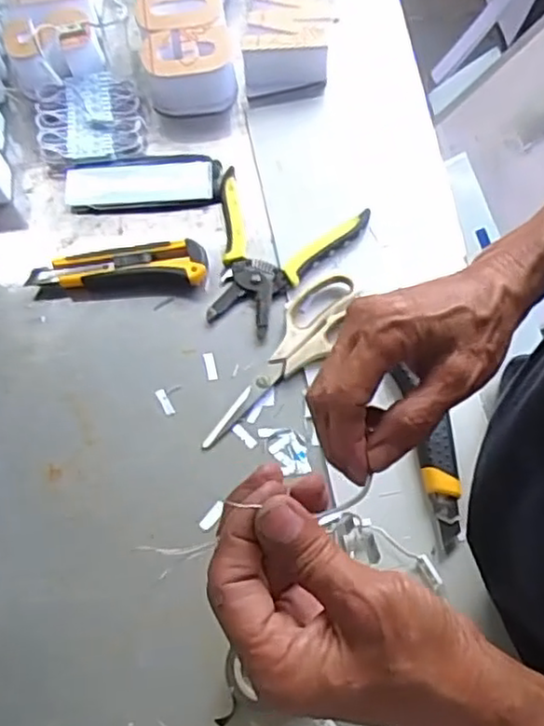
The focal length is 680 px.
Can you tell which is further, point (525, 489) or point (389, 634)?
point (525, 489)

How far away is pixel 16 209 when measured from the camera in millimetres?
679

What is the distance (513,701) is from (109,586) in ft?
1.161

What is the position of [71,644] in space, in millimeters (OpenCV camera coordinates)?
(-152, 216, 509)

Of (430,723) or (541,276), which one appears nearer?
(430,723)

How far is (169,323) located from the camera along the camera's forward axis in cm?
61.1

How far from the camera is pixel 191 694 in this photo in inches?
19.30

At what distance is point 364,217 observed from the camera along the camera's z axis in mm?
628

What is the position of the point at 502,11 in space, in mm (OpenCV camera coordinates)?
(534, -800, 1608)

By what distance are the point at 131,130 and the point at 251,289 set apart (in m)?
0.214

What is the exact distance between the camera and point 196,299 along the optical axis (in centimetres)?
62.1

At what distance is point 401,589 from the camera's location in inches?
9.92

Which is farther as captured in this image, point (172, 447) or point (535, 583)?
point (172, 447)

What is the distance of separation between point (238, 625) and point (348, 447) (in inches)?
4.46

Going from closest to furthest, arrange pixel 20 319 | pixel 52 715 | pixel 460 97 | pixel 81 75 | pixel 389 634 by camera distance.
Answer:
pixel 389 634, pixel 52 715, pixel 20 319, pixel 81 75, pixel 460 97

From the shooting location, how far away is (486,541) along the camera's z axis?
0.403m

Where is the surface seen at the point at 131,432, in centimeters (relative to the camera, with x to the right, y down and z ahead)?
(-11.5, 6.0, 56.9)

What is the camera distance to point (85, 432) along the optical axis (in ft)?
1.871

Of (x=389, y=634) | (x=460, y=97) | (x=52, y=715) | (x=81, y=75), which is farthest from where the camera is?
(x=460, y=97)

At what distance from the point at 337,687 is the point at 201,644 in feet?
0.928

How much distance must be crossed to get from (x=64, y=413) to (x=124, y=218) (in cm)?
19.5

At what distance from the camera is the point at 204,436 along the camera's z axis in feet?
1.852

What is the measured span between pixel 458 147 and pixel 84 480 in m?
1.284
